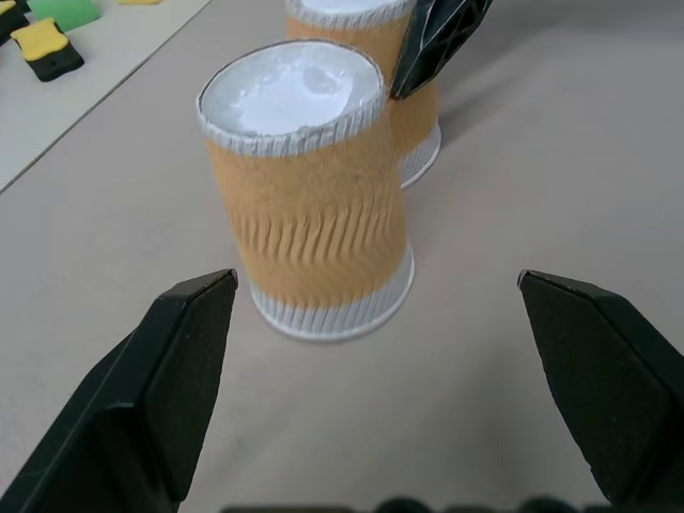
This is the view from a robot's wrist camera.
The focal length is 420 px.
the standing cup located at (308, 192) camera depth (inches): 5
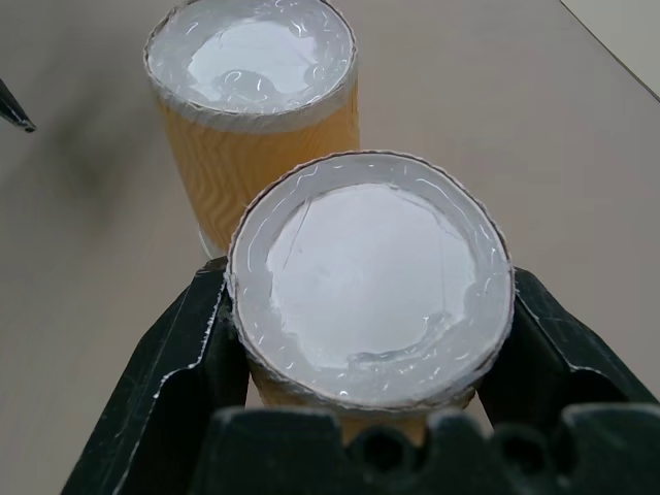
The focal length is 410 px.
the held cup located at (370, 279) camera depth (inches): 3
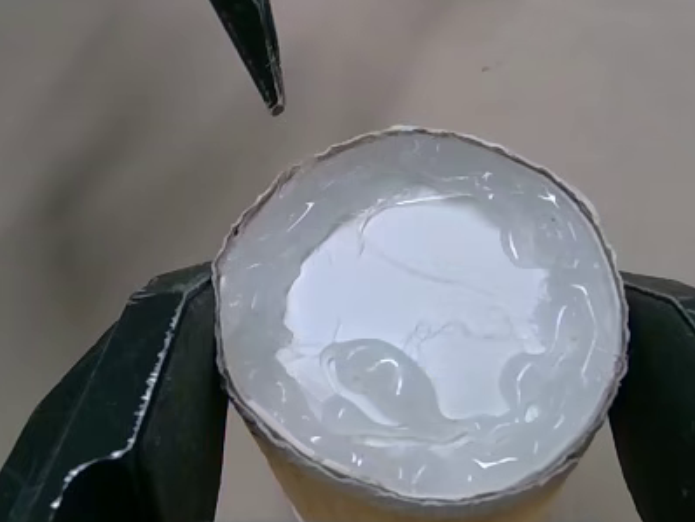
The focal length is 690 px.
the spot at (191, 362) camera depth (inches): 3
